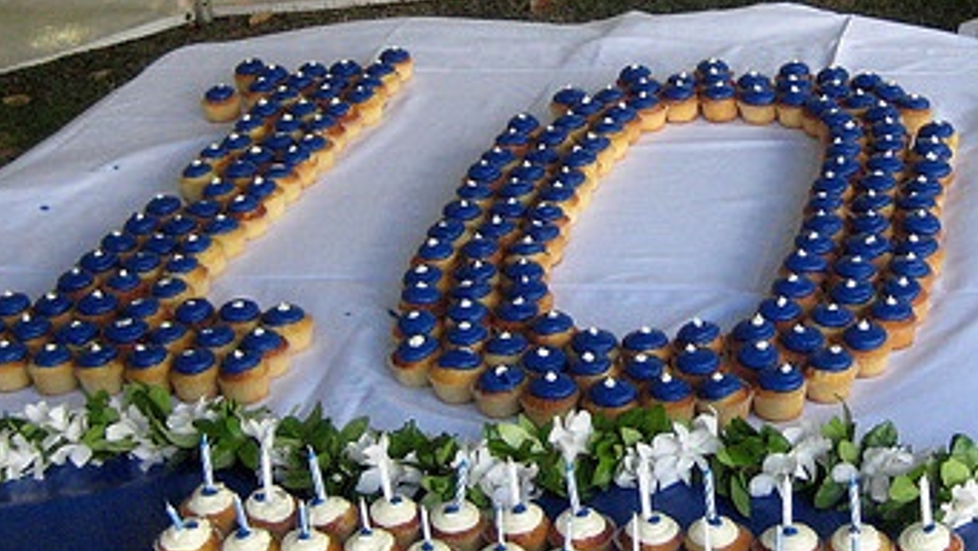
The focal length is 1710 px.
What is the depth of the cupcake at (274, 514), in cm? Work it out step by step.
Edges: (273, 485), (273, 535)
Physical span ≈ 6.8 cm
Apparent span = 535 - 485 = 50 px
Distance = focal length × physical span / apparent span = 1710 × 6.8 / 50 = 232.6 cm
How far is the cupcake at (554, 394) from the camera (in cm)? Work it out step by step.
Edges: (521, 398), (580, 398)
Physical span ≈ 8.8 cm
Apparent span = 580 - 521 = 59 px
Distance = focal length × physical span / apparent span = 1710 × 8.8 / 59 = 255.1 cm
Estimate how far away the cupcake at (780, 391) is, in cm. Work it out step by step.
Edges: (780, 362), (780, 421)
Physical span ≈ 8.8 cm
Apparent span = 421 - 362 = 59 px
Distance = focal length × physical span / apparent span = 1710 × 8.8 / 59 = 255.1 cm
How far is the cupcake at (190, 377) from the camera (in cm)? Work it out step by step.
Edges: (193, 347), (193, 401)
Physical span ≈ 8.7 cm
Apparent span = 401 - 347 = 54 px
Distance = focal length × physical span / apparent span = 1710 × 8.7 / 54 = 275.5 cm
